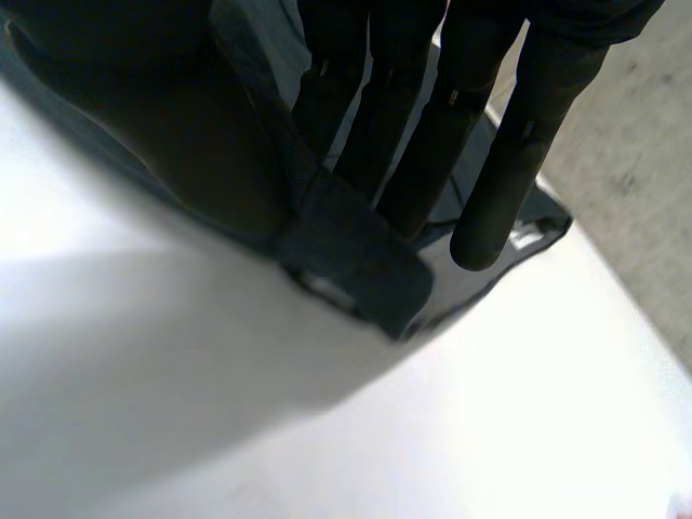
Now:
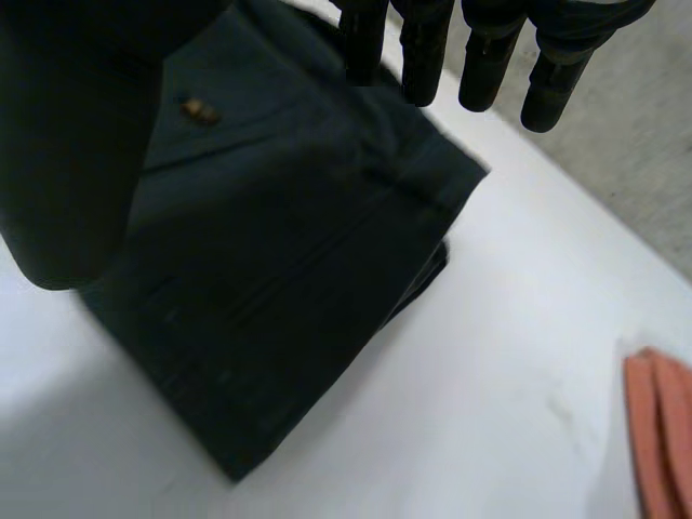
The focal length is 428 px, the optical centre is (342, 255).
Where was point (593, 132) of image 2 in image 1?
[675, 271]
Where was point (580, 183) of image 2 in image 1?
[648, 317]
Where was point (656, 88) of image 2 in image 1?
out of view
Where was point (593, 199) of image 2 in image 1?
[659, 338]
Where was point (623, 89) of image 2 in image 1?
out of view
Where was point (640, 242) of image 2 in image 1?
out of view
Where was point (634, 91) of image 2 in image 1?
out of view
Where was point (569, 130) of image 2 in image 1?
[649, 262]
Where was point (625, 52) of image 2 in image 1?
out of view
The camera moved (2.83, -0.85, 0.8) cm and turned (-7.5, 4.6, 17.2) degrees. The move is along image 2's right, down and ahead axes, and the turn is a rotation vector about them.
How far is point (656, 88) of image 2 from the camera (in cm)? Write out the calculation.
In image 1: out of view, so can't triangulate
Depth by eye: about 46.3 cm
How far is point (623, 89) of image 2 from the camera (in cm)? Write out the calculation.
In image 1: out of view, so can't triangulate
Depth by eye: about 48.0 cm
